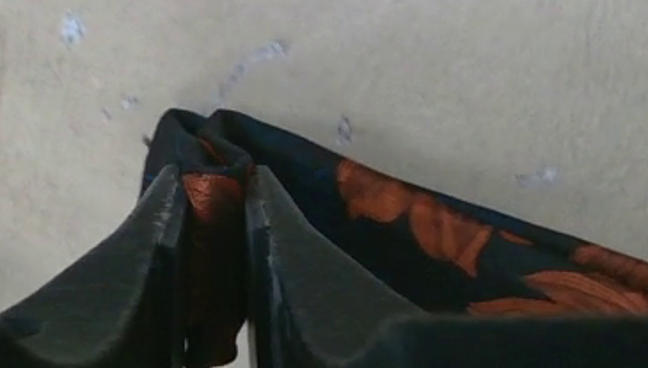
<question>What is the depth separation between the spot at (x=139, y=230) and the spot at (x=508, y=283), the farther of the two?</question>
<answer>About 0.041 metres.</answer>
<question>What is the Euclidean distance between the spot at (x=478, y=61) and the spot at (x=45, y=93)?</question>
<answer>About 0.106 metres.</answer>
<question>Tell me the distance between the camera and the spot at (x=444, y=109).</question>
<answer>About 0.148 metres.</answer>
